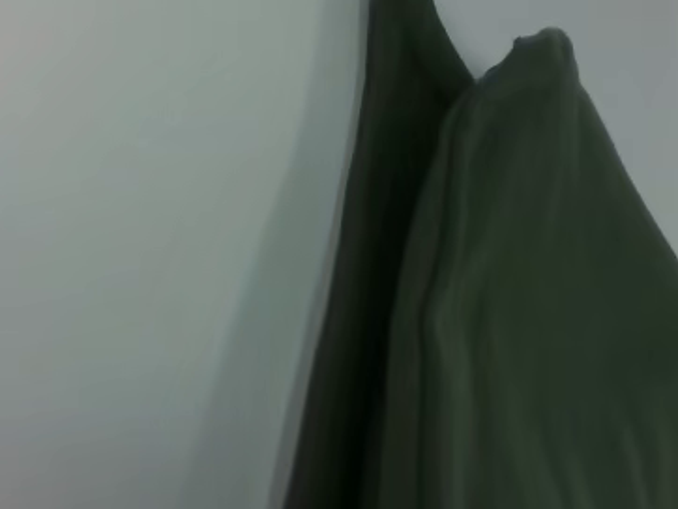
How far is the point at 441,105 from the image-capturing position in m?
0.303

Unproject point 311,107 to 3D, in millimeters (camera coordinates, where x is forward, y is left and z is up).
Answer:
(256, 6, 33)

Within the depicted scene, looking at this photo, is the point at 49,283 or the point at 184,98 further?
the point at 184,98

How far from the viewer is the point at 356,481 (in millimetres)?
215

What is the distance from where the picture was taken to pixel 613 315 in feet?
1.043

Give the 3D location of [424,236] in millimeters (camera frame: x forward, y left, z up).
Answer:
(240, -18, 4)

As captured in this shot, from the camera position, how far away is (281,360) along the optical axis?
218 millimetres

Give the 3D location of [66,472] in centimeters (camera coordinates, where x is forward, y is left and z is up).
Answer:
(16.3, 4.0, -3.2)

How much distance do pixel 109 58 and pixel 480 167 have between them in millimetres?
95

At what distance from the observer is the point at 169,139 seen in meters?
0.207

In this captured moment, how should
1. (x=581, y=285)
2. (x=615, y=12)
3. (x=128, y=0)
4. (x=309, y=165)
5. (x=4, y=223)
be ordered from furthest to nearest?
(x=615, y=12), (x=581, y=285), (x=309, y=165), (x=128, y=0), (x=4, y=223)

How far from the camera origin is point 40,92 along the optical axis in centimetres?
18.1

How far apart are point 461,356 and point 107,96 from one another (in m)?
0.088

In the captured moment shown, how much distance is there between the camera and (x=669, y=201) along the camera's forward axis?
0.490 meters

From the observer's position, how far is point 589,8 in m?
0.471

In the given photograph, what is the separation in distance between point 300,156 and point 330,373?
0.161 ft

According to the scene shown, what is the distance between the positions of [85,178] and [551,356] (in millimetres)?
138

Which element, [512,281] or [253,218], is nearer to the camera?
[253,218]

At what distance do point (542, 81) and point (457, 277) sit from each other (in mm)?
70

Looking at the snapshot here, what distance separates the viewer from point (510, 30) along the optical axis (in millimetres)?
385

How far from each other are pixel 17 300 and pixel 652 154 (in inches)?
14.77

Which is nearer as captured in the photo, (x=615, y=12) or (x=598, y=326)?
(x=598, y=326)

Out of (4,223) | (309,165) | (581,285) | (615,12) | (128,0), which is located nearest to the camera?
(4,223)
